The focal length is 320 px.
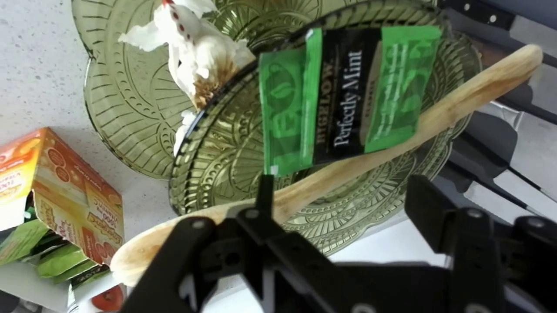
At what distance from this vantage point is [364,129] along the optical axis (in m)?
0.168

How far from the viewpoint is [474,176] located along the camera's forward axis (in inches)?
17.51

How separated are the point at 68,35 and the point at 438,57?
0.316 m

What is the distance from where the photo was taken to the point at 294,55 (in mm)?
137

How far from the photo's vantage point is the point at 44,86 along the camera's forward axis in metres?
0.317

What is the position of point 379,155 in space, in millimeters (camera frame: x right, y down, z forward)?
(58, -1, 189)

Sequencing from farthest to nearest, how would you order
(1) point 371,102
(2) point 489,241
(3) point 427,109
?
1. (3) point 427,109
2. (1) point 371,102
3. (2) point 489,241

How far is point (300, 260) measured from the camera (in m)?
0.089

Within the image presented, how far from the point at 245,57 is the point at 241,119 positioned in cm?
6.2

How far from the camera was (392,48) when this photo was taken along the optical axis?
146mm

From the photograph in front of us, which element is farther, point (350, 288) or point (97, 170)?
point (97, 170)

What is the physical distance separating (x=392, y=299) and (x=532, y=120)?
1.209 feet

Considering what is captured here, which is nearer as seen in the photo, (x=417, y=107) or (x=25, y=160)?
(x=417, y=107)

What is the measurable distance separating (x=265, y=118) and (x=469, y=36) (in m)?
0.359

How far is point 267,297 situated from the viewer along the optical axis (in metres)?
0.104

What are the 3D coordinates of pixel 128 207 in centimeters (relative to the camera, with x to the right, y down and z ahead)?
(-21.6, 7.1, 45.3)

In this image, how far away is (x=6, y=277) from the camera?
293mm

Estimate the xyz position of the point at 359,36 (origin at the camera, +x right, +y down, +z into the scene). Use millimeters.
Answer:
(34, -52, 138)

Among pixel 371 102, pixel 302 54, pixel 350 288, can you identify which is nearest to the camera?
pixel 350 288

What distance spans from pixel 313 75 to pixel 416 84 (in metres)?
0.059

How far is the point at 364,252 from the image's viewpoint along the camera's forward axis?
577 millimetres

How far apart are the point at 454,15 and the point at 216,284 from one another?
16.90 inches

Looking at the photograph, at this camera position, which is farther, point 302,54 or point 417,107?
point 417,107
